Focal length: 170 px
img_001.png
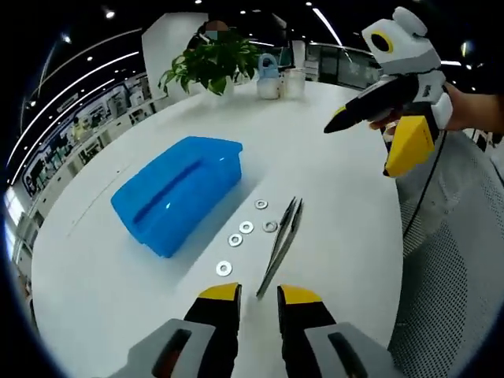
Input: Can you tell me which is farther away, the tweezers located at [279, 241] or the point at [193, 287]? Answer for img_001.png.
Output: The tweezers located at [279, 241].
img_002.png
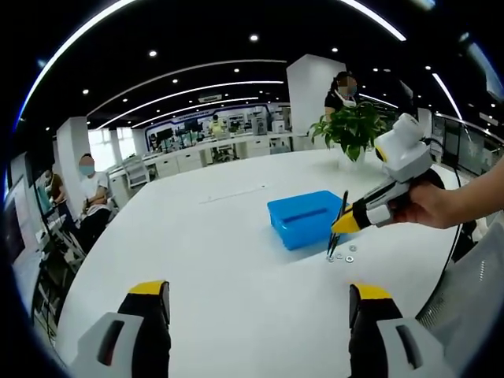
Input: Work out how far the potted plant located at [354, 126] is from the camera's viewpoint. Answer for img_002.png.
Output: 0.544 m.
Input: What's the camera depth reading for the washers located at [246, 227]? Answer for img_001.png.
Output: 0.182 m.
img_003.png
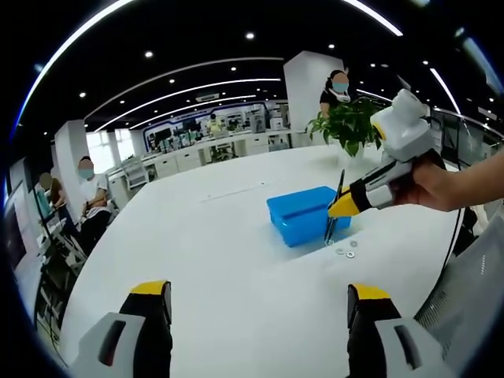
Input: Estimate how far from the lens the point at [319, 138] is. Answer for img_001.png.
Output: 0.315 m.
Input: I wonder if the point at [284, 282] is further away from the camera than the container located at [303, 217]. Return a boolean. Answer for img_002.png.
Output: False
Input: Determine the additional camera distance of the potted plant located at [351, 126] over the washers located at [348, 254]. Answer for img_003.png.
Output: 0.269 m.
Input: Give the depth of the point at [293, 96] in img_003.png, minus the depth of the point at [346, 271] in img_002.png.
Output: 2.640 m.
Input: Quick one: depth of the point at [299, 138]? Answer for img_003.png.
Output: 3.132 m.
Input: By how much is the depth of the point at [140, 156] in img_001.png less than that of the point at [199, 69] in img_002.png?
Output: 2.262 m.
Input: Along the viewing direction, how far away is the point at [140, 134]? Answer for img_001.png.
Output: 0.502 m.
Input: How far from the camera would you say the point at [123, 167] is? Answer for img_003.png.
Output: 1.974 m.
